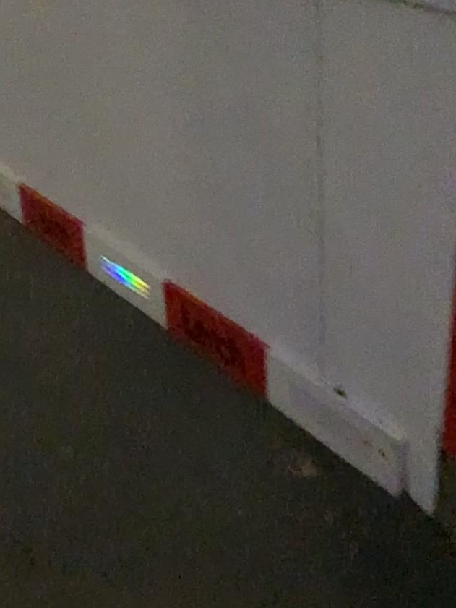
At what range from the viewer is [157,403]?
9.06 ft

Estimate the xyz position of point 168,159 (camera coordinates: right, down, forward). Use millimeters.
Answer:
(-149, -356, 2913)

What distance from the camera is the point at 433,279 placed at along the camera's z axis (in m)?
2.10

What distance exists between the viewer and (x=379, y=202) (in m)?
2.18

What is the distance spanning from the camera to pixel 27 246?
372cm

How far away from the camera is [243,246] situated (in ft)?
8.86

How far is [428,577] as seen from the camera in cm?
214

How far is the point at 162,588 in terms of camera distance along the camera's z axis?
2149mm

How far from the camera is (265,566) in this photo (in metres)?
2.19

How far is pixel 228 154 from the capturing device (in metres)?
2.65
